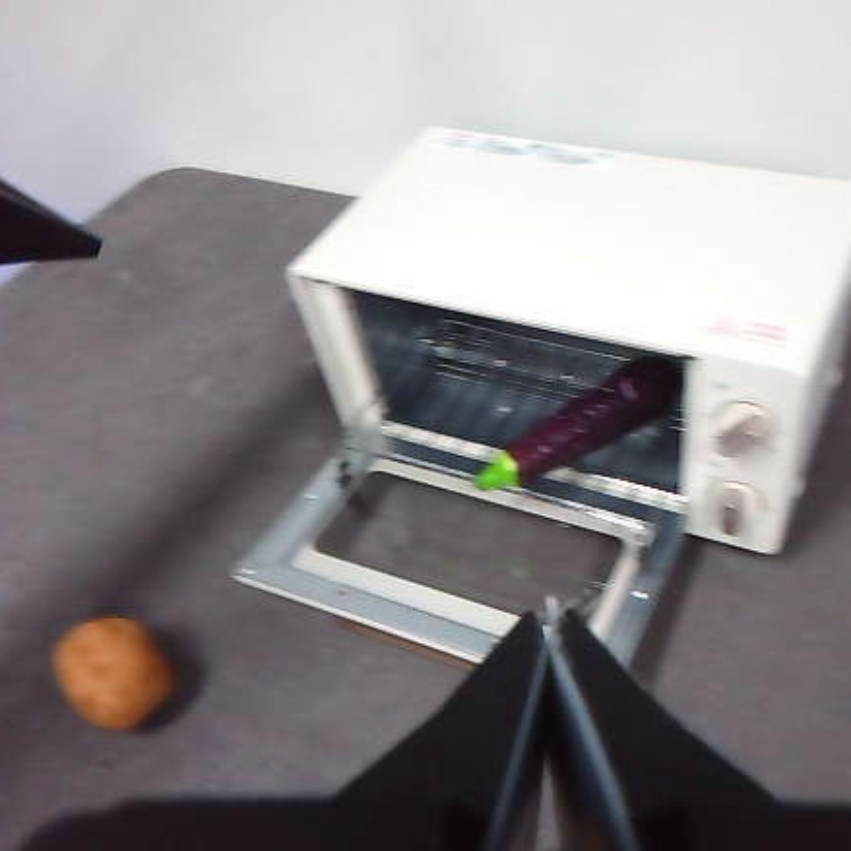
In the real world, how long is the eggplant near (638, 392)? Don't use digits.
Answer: Fifteen centimetres
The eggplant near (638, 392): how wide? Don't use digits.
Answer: Four centimetres
